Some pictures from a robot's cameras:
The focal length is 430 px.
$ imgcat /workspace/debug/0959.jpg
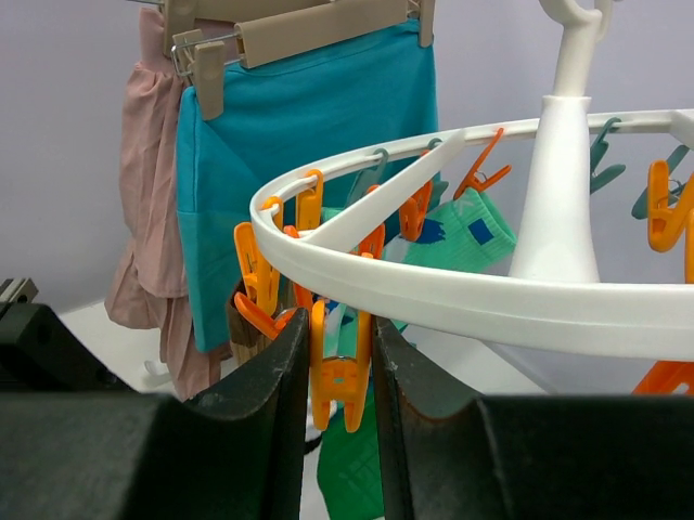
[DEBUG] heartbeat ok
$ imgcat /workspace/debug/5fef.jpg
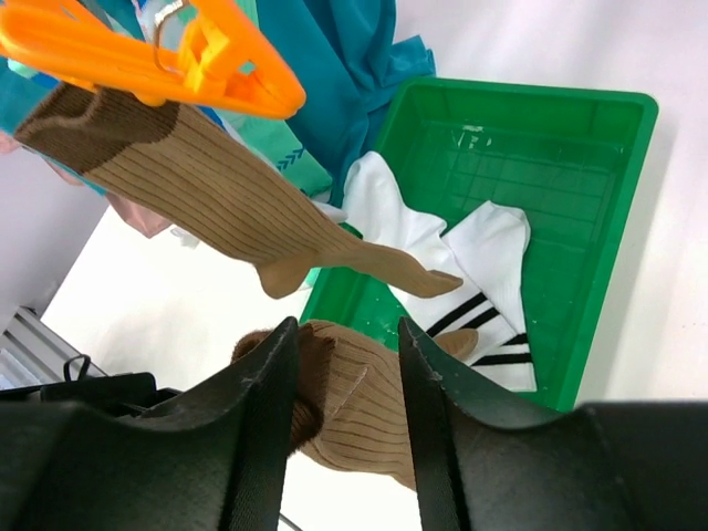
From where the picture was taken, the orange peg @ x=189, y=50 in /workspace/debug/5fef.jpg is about 89 millimeters away.
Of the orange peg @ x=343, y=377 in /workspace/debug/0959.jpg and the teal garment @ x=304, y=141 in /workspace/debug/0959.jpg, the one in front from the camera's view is the orange peg.
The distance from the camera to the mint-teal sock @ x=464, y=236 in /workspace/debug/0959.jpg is 397 millimeters.
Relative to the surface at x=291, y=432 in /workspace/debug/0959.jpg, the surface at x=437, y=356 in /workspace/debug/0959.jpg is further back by 631 millimeters.
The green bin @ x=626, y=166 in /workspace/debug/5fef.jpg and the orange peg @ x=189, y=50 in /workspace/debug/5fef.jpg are 380 millimeters apart.
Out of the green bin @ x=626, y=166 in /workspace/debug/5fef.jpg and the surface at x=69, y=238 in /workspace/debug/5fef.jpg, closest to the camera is the green bin @ x=626, y=166 in /workspace/debug/5fef.jpg.
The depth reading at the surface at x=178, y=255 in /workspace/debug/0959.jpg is 347 millimeters.
